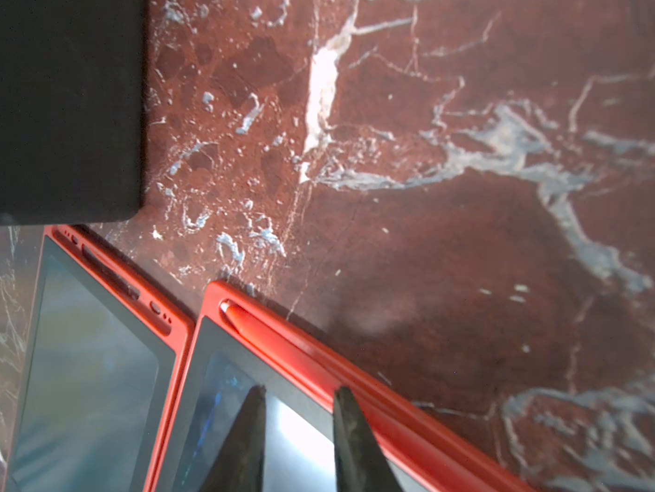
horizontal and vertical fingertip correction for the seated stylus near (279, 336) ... Left 0.7 cm and up 0.1 cm.
